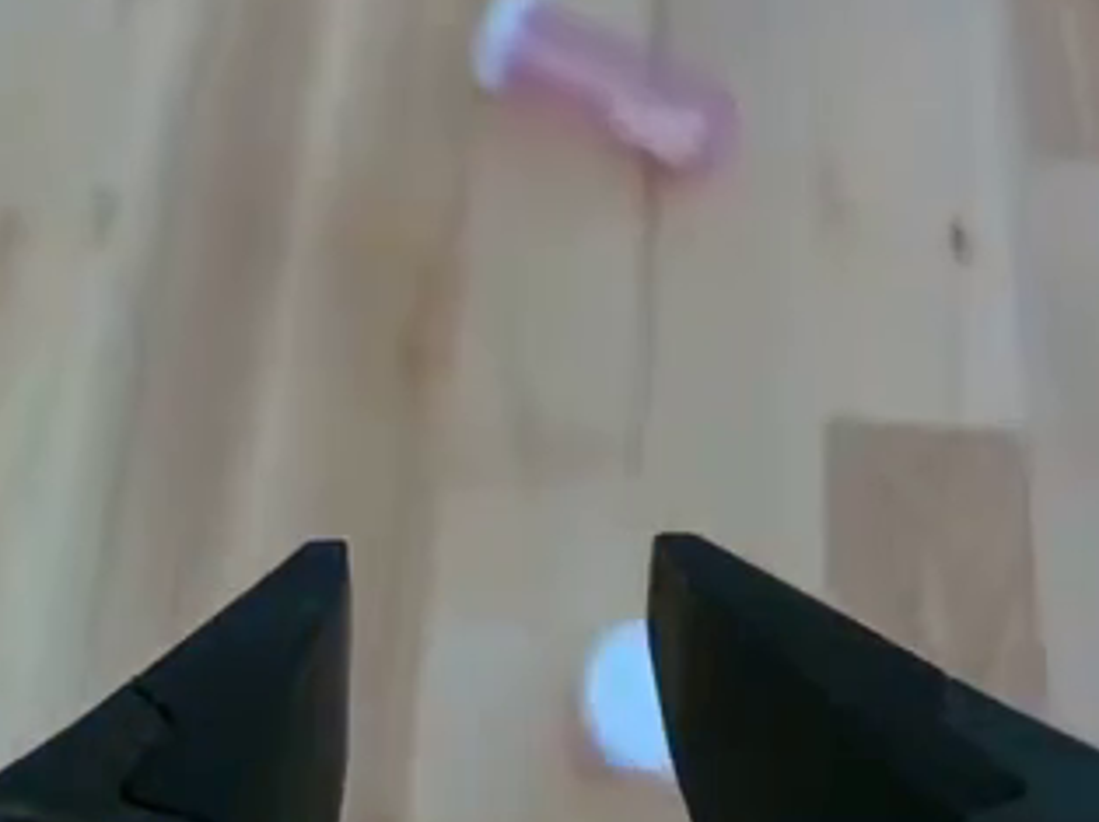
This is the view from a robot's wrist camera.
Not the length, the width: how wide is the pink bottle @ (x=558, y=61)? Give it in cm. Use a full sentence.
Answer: The pink bottle @ (x=558, y=61) is roughly 2.4 cm across.
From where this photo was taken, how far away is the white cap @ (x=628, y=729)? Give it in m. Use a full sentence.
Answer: Along the camera's viewing axis, the white cap @ (x=628, y=729) is 0.187 m out.
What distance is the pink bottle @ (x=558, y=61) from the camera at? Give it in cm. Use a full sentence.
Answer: In camera coordinates, the pink bottle @ (x=558, y=61) has a depth of 28.6 cm.
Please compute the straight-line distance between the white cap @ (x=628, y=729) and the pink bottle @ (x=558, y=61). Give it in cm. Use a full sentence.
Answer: The white cap @ (x=628, y=729) and the pink bottle @ (x=558, y=61) are 17.1 cm apart.
